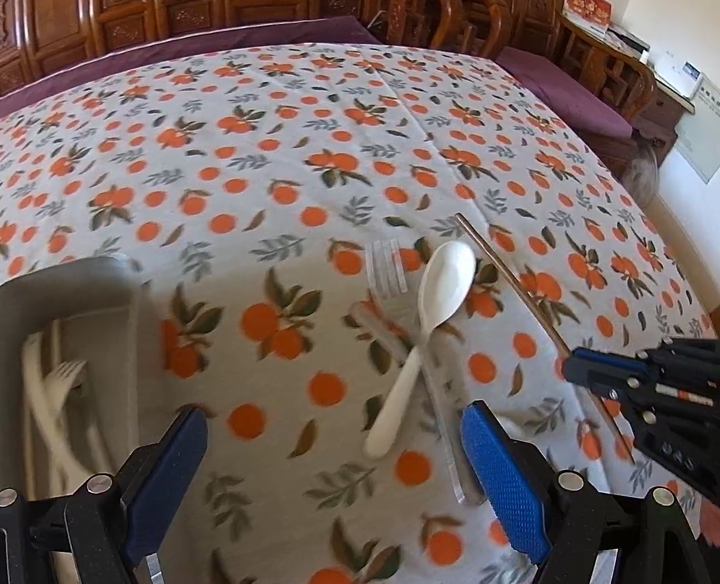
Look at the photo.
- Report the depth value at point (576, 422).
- 21.2 centimetres
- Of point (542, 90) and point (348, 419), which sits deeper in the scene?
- Point (542, 90)
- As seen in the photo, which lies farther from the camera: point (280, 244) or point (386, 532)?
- Point (280, 244)
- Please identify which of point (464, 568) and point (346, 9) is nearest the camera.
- Point (464, 568)
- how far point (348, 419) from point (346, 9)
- 125.1 centimetres
